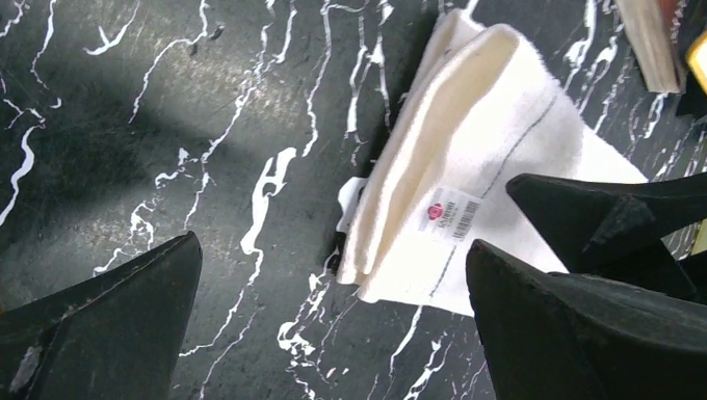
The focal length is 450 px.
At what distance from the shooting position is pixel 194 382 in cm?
20.9

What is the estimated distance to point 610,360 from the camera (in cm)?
7.1

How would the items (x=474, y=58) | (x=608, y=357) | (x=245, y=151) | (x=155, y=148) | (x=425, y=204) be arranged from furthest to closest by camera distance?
(x=425, y=204)
(x=474, y=58)
(x=245, y=151)
(x=155, y=148)
(x=608, y=357)

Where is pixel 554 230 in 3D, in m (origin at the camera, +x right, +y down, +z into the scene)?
(0.110, 0.016, 0.250)

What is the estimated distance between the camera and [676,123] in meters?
0.462

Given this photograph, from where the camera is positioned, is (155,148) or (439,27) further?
(439,27)

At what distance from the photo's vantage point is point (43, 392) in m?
0.071

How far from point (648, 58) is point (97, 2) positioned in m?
0.389

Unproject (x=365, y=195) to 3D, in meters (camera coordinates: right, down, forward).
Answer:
(0.006, -0.002, 0.225)

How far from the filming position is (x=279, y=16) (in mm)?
175

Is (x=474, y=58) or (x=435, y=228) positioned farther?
(x=435, y=228)

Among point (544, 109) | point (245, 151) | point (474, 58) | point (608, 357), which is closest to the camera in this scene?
point (608, 357)

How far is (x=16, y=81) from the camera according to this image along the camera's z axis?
0.432ft

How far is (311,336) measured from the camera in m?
0.245

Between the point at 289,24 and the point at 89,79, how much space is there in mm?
78

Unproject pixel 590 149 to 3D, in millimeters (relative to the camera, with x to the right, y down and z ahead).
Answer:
(167, -36, 323)

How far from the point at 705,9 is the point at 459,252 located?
32.7cm

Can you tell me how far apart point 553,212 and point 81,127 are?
0.224 m

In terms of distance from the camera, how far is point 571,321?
0.084m

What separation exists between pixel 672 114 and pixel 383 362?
1.254 feet

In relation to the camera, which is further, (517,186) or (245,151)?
(517,186)

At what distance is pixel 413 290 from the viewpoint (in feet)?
0.852

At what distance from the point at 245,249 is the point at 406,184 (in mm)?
84
